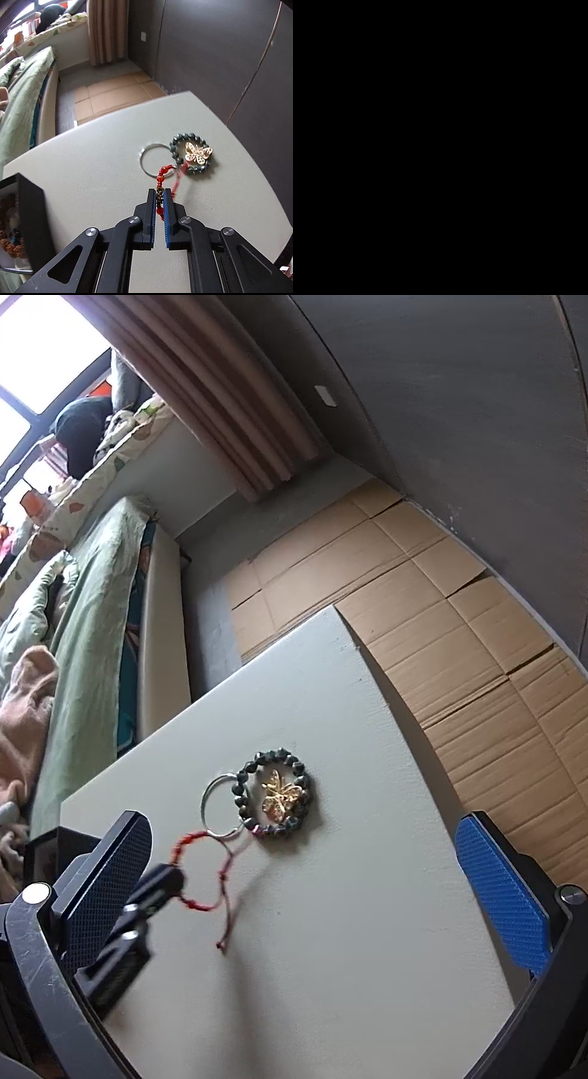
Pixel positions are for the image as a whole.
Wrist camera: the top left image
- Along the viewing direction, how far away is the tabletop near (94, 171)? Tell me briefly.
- Close to 17.6 centimetres.
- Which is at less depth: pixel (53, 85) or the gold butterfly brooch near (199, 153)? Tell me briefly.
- The gold butterfly brooch near (199, 153), by the look of it.
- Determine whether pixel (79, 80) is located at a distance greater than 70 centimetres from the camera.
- yes
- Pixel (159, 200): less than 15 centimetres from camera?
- yes
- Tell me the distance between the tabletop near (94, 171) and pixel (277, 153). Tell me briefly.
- Looks like 61.3 centimetres.
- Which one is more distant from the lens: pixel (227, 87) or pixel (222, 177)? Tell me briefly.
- pixel (227, 87)
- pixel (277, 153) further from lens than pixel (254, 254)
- yes
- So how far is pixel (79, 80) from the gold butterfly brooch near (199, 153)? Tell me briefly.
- I get 140.2 centimetres.
